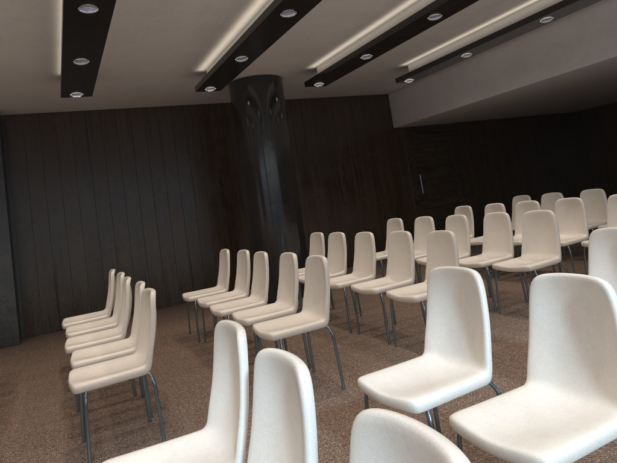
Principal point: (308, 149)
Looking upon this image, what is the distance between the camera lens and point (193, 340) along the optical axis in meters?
5.73

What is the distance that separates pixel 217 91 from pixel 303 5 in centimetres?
396

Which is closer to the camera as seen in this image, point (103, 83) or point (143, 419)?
point (143, 419)

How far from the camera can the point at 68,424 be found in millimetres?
3750

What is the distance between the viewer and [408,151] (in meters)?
10.5

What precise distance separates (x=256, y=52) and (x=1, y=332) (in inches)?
197

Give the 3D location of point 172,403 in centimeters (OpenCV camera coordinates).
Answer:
(-100, 185, 386)

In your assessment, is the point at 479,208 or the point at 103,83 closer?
the point at 103,83

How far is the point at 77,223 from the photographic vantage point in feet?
25.5

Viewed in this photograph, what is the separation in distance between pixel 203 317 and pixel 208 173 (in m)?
3.52

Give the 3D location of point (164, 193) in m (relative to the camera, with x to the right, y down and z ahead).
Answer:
(-2.28, 0.69, 8.38)

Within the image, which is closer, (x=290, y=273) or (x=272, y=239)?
(x=290, y=273)

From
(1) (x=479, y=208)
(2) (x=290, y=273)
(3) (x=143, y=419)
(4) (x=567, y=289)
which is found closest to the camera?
(4) (x=567, y=289)

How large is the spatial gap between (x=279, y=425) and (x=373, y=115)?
8.97 m

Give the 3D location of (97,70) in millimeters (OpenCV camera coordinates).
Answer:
(-2137, -806, 5344)

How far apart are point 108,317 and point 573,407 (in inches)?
180

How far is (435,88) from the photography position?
9238 mm

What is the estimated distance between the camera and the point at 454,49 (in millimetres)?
7253

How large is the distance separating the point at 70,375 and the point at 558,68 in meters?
6.56

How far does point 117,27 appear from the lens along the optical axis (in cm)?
490

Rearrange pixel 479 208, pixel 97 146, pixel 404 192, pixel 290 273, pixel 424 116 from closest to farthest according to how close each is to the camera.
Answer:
pixel 290 273 < pixel 97 146 < pixel 424 116 < pixel 404 192 < pixel 479 208

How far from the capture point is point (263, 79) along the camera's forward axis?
747 cm

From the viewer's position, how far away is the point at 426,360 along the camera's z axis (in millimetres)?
2559
